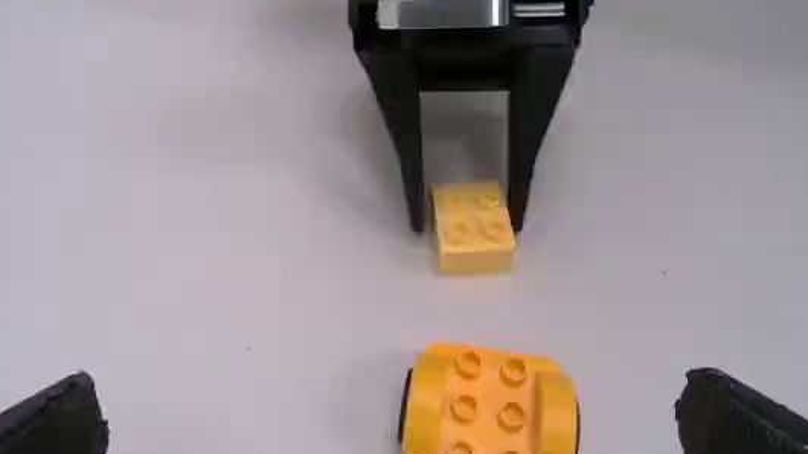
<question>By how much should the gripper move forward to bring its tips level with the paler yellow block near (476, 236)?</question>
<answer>About 0.151 m, forward only.</answer>
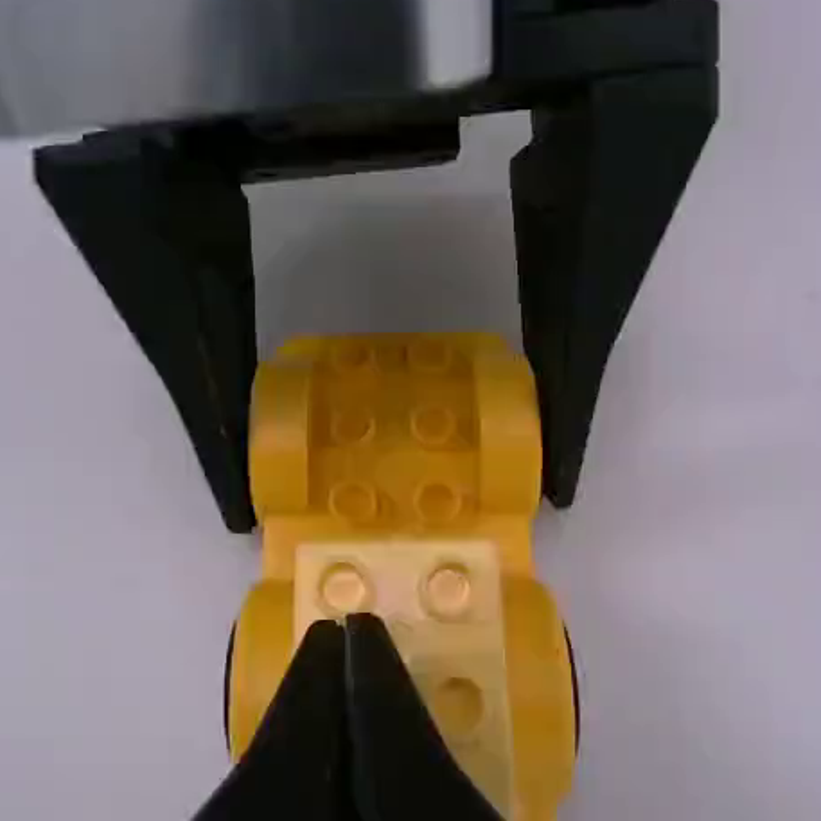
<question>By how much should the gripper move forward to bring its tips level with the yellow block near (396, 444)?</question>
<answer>About 0.052 m, forward only.</answer>
